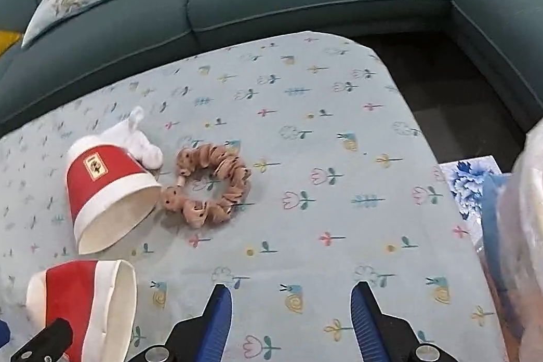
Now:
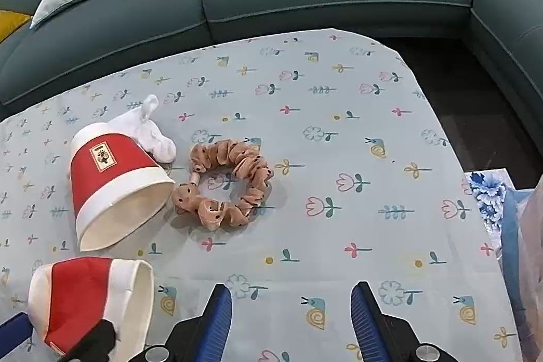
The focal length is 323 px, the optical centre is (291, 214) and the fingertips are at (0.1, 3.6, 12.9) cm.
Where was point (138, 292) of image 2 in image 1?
[122, 290]
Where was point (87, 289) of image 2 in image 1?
[76, 290]
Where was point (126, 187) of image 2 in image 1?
[117, 193]
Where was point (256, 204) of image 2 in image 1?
[236, 201]
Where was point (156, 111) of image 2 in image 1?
[143, 122]
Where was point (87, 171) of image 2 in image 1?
[81, 181]
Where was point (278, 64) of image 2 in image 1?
[256, 69]
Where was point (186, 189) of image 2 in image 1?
[172, 191]
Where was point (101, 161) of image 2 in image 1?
[94, 170]
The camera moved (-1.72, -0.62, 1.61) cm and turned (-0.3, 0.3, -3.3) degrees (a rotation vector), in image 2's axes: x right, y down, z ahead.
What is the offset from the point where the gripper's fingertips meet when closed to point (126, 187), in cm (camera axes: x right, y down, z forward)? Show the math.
In image 1: (117, 193)
Lens distortion: too large to triangulate
Depth by eye ≈ 19.7 cm
Right of the camera ≈ -11.1 cm
Down from the camera ≈ -1.8 cm
From the fingertips = (right, down, depth) - fingertips = (-11.1, -1.8, 19.7) - (0.1, 3.6, 12.9) = (-11.2, -5.4, 6.8) cm
Between the fingers? no
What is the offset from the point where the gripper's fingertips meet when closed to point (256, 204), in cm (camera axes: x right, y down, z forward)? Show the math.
In image 1: (236, 201)
Lens distortion: small
With the camera's turn undone = (236, 201) rotated by (0.3, -0.3, 3.3) degrees = (235, 196)
Parallax in x = 235 - 256 = -21 px
Pixels from centre = 235 - 291 = -56 px
Depth = (focal length * move right - pixels from centre * move ahead) / parallax = (323 * (-1.72) - (-56) * 1.61) / (-21) = (-555.56 - (-90.16)) / (-21) = -465.4 / (-21) = 22.2 cm
Right of the camera = (x - centre x) * depth / focal length = (256 - 291) * 22.2 / 323 = -2.4 cm
Down from the camera = (y - centre y) * depth / focal length = (204 - 214) * 22.2 / 323 = -0.7 cm
From the fingertips = (right, down, depth) - fingertips = (-2.4, -0.7, 22.2) - (0.1, 3.6, 12.9) = (-2.5, -4.3, 9.3) cm
Between the fingers? no
